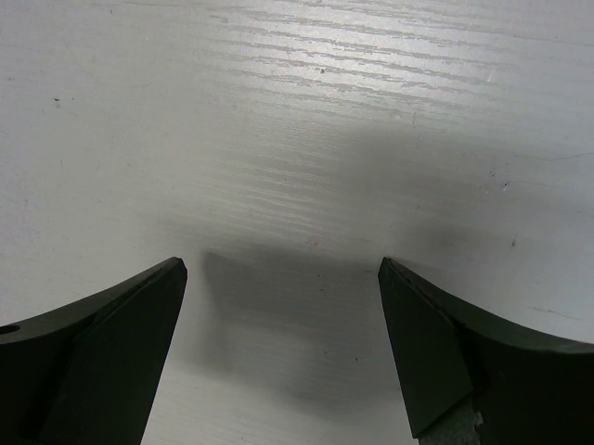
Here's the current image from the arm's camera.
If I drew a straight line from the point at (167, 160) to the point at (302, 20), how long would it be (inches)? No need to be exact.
3 inches
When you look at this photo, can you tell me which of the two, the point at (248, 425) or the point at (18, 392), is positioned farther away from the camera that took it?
The point at (248, 425)
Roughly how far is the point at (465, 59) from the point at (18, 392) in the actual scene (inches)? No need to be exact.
6 inches
